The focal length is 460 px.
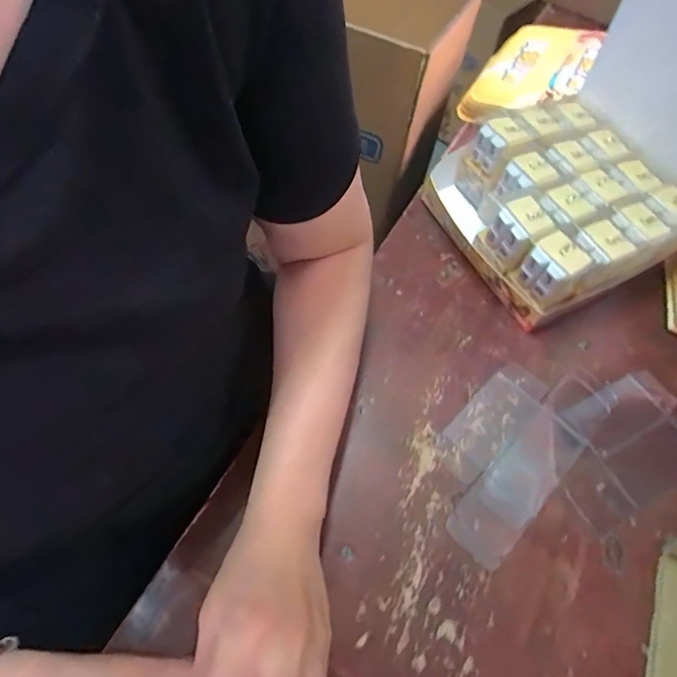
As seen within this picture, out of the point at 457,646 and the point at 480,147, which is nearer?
the point at 457,646

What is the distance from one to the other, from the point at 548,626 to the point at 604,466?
0.137 meters

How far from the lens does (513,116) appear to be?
1.620 ft

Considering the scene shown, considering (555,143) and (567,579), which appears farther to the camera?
(555,143)

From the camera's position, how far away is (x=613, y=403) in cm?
41.9

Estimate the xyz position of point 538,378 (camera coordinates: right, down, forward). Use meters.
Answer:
(0.187, 0.037, 0.431)

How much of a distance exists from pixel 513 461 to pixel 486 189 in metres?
0.289

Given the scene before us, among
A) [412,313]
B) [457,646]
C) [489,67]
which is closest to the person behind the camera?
[457,646]

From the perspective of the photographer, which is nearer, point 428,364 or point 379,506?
point 379,506

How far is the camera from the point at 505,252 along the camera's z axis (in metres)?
0.442

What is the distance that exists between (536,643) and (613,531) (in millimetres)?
108

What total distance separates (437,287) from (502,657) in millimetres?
310

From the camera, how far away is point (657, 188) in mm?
432

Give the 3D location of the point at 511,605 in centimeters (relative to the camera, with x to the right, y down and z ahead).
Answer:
(12.7, 19.5, 34.4)

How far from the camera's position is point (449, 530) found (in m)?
0.367

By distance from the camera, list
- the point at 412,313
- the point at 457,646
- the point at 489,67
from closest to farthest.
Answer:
the point at 457,646, the point at 412,313, the point at 489,67

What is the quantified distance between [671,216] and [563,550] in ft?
1.026

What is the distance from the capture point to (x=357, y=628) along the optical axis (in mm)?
333

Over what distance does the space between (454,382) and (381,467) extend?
0.107 metres

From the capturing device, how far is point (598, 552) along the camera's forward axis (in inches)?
14.30

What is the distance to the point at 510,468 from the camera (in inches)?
15.50

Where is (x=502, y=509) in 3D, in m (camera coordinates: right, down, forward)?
(0.133, 0.138, 0.377)

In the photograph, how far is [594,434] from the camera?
0.401 metres
